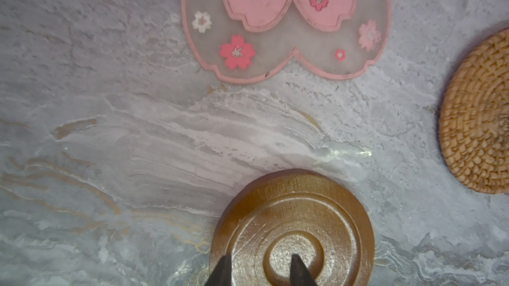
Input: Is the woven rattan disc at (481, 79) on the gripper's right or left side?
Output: Right
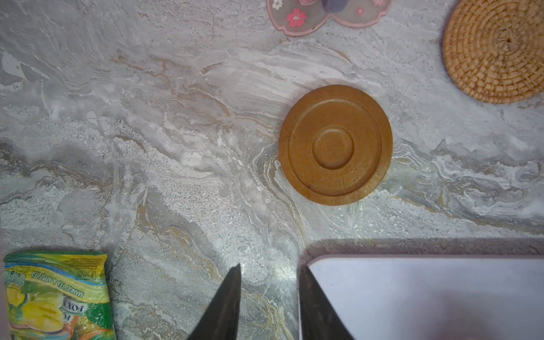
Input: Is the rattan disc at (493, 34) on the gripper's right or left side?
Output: Right
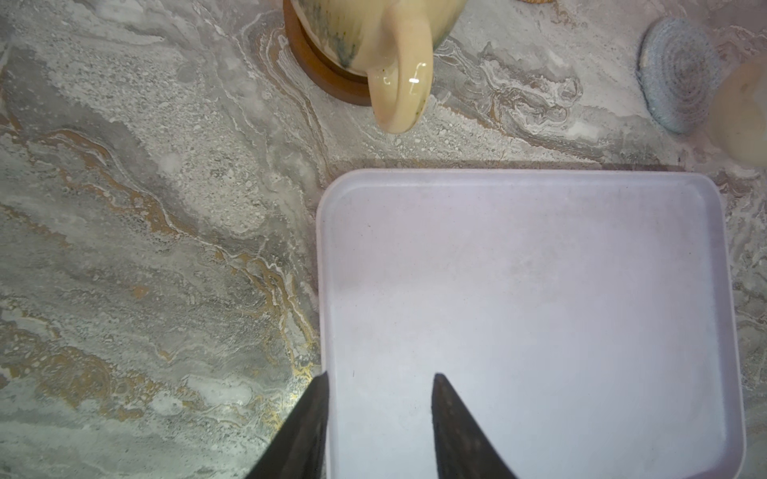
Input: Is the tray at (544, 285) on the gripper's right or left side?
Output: Right
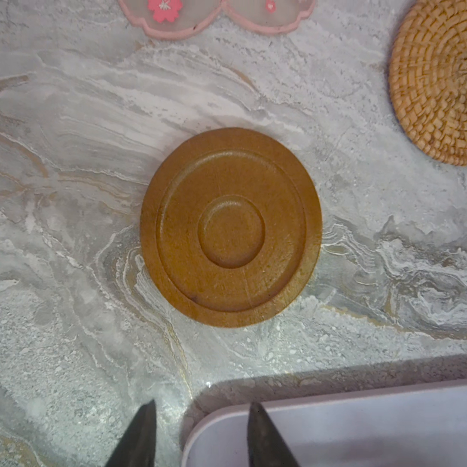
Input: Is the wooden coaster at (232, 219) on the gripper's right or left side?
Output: Right
